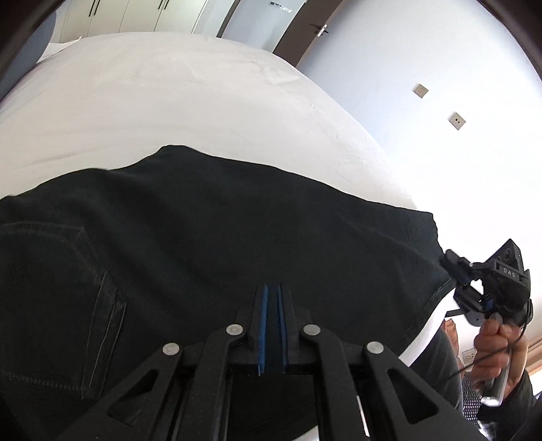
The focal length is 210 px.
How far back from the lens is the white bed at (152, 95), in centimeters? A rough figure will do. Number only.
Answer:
25
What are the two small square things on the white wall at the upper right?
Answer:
Wall outlets or switches
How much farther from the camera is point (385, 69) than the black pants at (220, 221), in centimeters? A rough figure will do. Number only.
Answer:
91
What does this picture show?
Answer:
A pair of black pants is spread out on a white bed, with a gripper in front at the bottom and a hand holding another gripper device near the garment at the right.
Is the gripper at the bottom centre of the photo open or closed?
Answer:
Nearly closed, with a small gap
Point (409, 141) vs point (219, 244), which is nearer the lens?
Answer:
point (219, 244)
